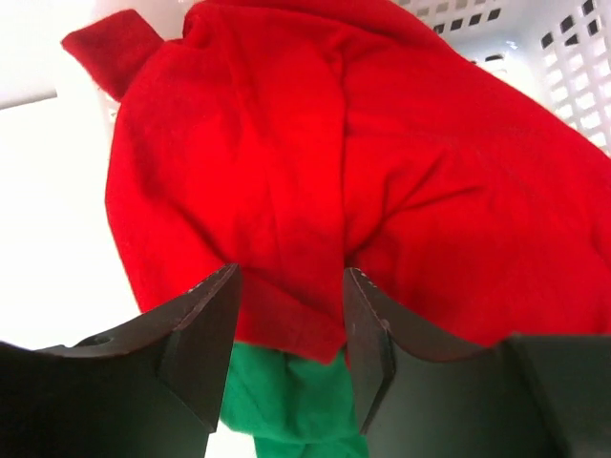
Depth to the spot at pixel x=394, y=376, please. A rough figure will do.

66 millimetres

How far into the scene is the red t-shirt at x=315, y=143, counting from the camera? A rough figure will do.

155 millimetres

How big is the depth gap between the green t-shirt at x=287, y=402 and the spot at pixel x=153, y=286? A rough figure will do.

36 millimetres

